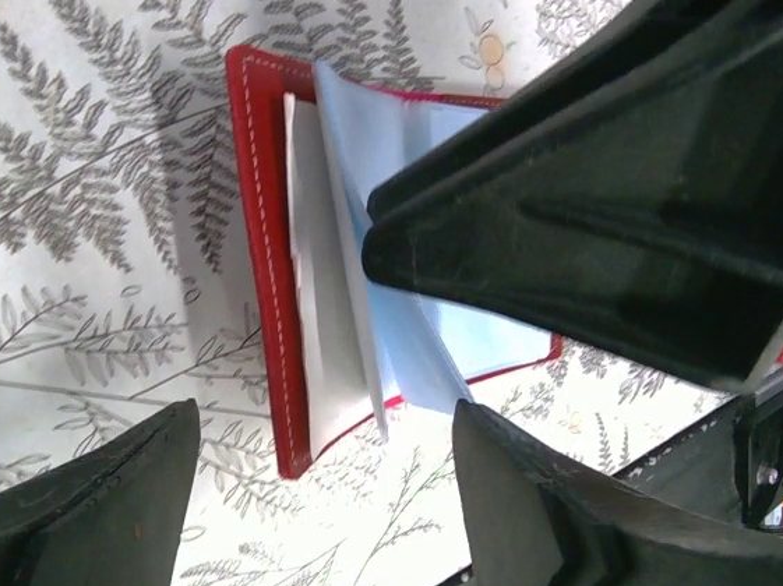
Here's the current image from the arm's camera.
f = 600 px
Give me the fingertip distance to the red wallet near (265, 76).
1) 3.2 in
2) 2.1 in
1) 3.2 in
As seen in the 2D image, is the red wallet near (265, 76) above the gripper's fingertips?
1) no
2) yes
2) yes
